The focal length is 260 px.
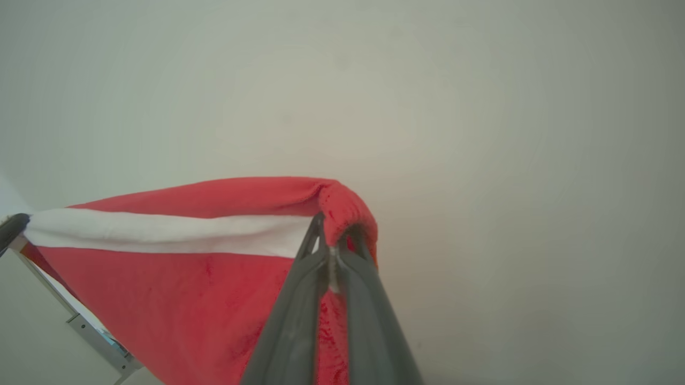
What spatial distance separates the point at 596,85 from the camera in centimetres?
18.5

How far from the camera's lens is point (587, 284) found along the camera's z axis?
0.804ft

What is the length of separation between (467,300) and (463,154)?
0.176 metres

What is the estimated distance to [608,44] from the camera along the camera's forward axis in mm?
173

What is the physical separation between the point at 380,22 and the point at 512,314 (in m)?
0.357

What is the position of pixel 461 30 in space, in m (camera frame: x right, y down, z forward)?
(0.096, -0.148, 0.210)

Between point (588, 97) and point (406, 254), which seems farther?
point (406, 254)

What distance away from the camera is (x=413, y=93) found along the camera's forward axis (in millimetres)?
259

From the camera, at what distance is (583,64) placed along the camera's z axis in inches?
7.23

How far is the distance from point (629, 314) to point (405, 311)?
0.232 metres

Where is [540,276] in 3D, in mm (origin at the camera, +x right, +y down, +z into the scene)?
(201, 65, 261)

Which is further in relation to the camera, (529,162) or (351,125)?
(351,125)

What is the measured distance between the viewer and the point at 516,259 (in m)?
0.265

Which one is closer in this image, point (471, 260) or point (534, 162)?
point (534, 162)

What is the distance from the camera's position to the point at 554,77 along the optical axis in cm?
19.4

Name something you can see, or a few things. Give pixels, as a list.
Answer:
- garment [177,289]

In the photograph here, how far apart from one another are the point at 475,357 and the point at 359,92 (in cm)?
37.4

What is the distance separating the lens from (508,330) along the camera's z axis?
0.994ft
